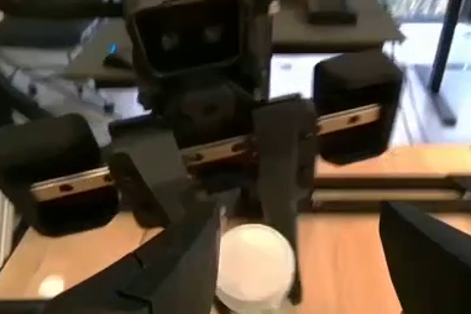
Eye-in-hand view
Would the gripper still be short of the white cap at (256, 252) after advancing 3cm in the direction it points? Nope
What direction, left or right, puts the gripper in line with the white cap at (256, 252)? Left.
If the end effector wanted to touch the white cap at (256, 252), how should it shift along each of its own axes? Left: 1.5cm / down: 2.5cm / forward: 1.7cm.
